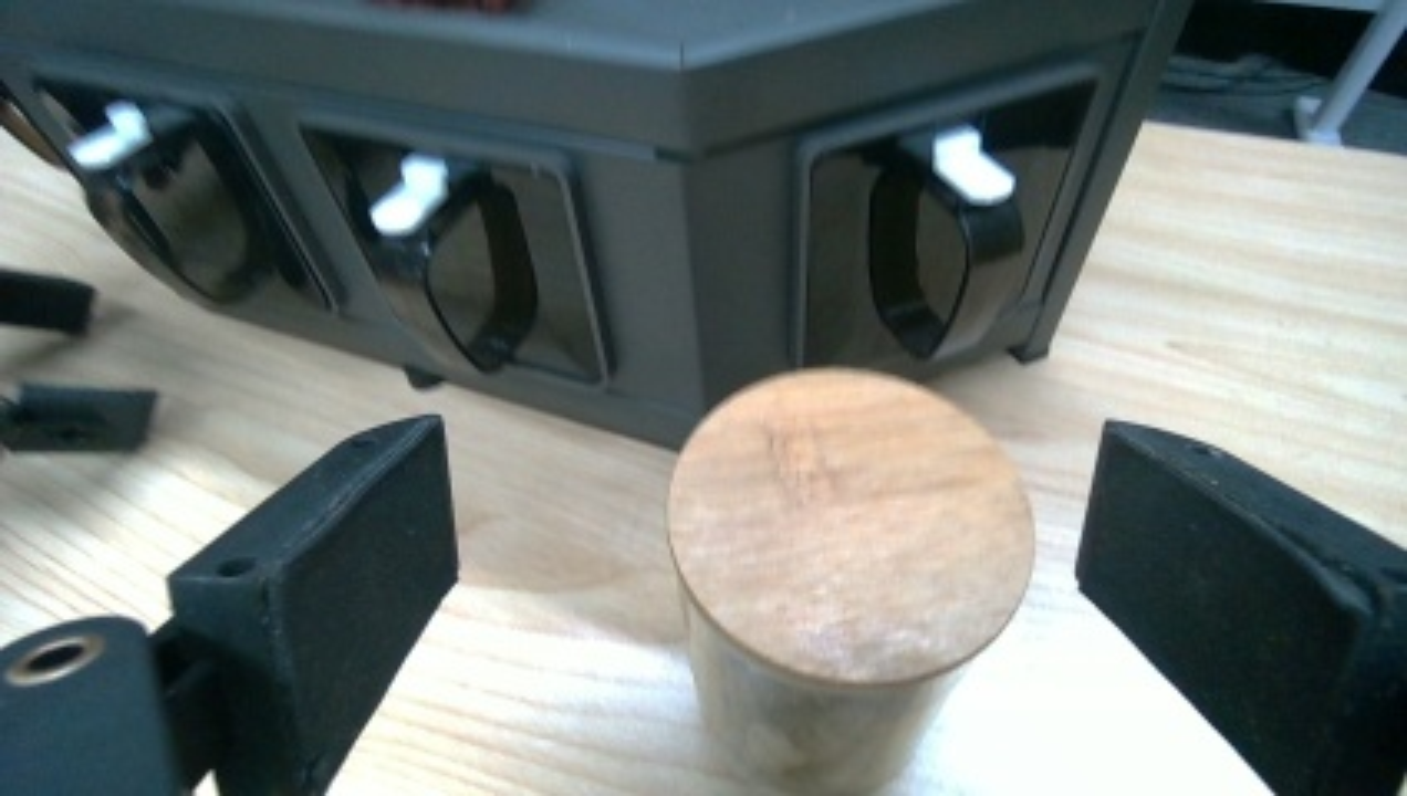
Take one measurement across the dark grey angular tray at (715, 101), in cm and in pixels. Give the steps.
True span ≈ 30.6 cm
Opposite edges: (101, 223), (1096, 223)
Apparent span = 1096 − 101 = 995 px
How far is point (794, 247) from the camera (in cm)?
18.4
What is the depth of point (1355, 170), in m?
0.344
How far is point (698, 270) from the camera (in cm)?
18.0
